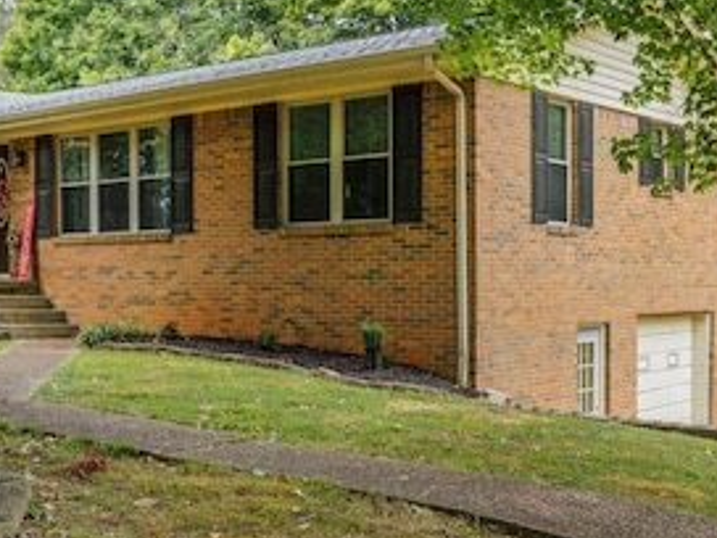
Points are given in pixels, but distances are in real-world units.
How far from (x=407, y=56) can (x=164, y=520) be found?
21.3 ft

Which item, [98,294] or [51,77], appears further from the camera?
[51,77]

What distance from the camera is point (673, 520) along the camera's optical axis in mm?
4760

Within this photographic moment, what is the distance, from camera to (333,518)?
4.50 m

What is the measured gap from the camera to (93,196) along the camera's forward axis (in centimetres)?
1297

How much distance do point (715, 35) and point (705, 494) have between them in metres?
3.13

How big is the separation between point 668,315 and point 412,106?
5902 mm

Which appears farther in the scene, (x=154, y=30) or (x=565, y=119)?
(x=154, y=30)

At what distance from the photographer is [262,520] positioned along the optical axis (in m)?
4.39

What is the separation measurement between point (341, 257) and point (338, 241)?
18 cm

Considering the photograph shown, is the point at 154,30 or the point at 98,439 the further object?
the point at 154,30

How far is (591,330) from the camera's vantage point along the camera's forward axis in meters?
12.8

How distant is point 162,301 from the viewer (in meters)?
12.1

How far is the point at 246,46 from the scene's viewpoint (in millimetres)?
22891

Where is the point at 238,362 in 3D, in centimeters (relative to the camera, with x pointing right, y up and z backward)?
(-128, -98, -1005)

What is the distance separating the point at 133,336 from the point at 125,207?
6.60 feet

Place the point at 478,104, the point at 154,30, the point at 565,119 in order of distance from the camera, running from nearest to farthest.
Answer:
the point at 478,104 → the point at 565,119 → the point at 154,30

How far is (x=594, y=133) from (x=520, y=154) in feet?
6.04

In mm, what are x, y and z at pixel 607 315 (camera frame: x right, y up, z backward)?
(3056, -584, -12832)

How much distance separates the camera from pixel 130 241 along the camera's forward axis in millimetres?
12446

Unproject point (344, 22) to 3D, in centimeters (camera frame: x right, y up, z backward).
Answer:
(-46, 647, -2564)

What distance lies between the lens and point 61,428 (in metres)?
6.21

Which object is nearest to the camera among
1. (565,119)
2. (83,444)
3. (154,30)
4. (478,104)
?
(83,444)
